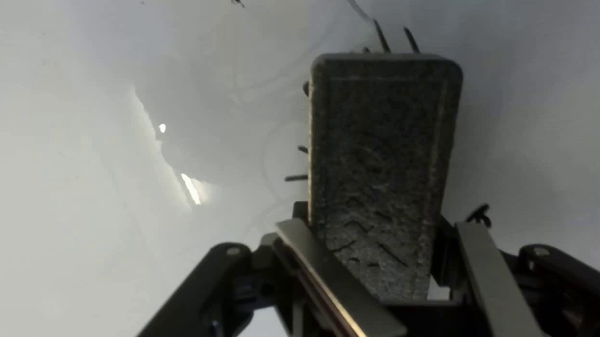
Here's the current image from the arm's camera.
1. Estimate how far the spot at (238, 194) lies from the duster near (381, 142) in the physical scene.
10cm
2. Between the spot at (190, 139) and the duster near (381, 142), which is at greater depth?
The spot at (190, 139)
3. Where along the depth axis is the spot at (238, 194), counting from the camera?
19cm
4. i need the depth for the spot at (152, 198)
21cm
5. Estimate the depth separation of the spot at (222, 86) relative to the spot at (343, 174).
6cm
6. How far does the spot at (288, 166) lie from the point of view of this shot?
19cm
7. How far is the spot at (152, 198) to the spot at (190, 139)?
4cm
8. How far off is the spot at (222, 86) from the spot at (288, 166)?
5cm
